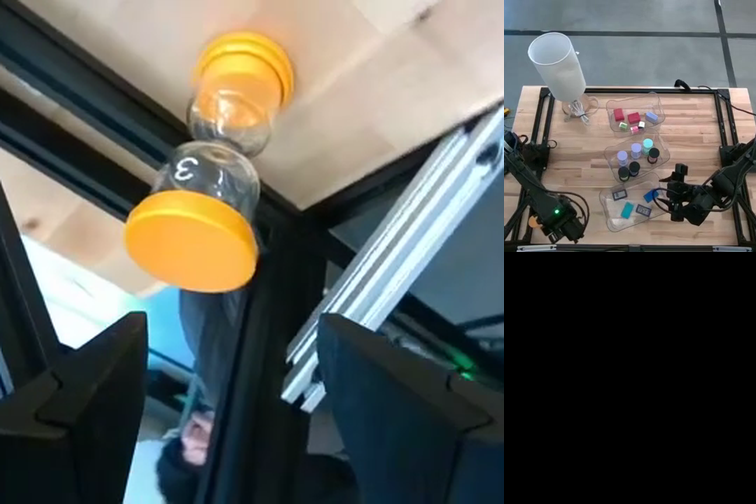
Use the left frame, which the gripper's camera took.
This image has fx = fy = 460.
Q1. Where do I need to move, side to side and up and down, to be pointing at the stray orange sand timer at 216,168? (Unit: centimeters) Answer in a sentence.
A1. I'd say 0.1cm to the left and 3.1cm up.

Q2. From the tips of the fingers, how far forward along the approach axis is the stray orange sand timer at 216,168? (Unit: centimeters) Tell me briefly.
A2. The stray orange sand timer at 216,168: 5.3cm.

